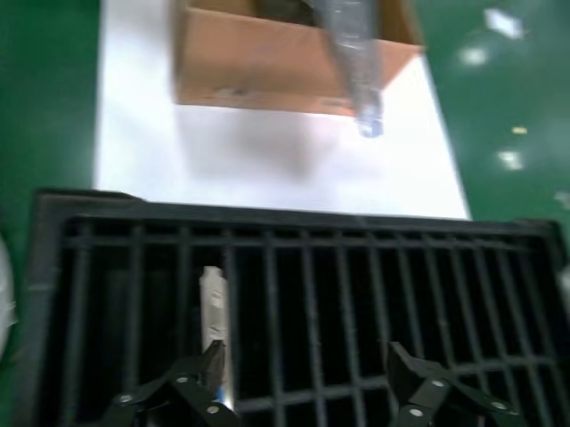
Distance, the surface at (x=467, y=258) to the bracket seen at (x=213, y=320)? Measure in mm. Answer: 328 millimetres
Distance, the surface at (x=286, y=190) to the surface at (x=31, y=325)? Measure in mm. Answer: 346 millimetres
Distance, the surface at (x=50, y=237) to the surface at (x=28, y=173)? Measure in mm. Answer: 624 millimetres
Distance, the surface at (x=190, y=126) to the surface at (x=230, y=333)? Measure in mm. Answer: 311 millimetres
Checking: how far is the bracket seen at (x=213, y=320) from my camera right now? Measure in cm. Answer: 27.6 centimetres
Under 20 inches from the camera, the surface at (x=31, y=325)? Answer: Yes
